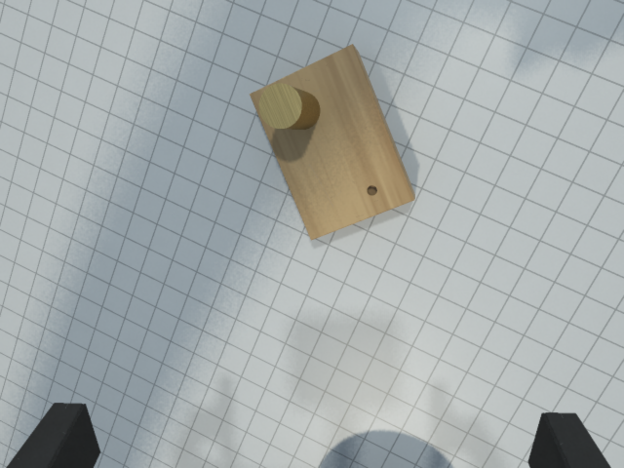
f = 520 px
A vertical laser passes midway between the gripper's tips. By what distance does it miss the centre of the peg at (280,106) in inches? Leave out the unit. 3
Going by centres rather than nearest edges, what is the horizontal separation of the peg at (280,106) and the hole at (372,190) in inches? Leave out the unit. 2
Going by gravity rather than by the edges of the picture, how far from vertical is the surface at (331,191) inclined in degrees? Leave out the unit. 90
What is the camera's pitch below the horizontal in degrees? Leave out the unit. 74
